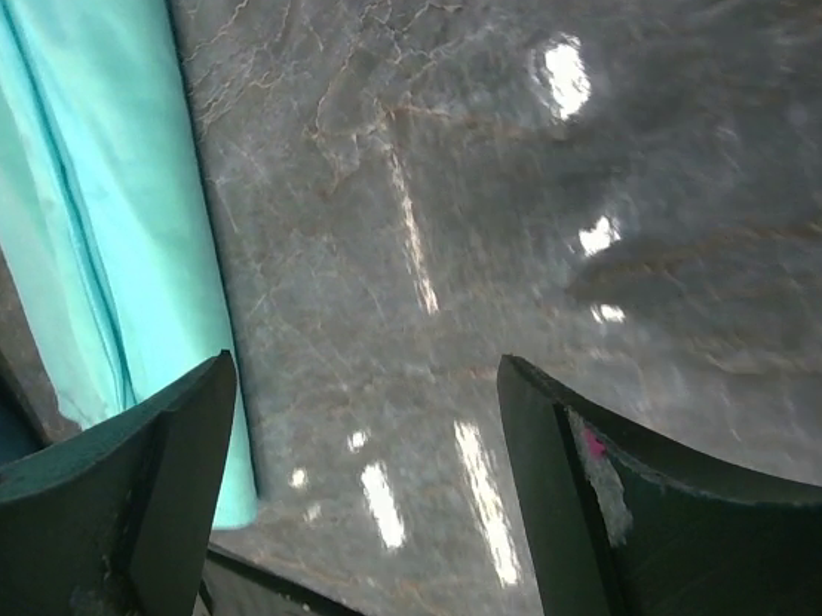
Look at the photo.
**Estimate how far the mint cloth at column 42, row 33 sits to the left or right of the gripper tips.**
Estimate: 4.7 in to the left.

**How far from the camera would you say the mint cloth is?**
Depth: 8.3 in.

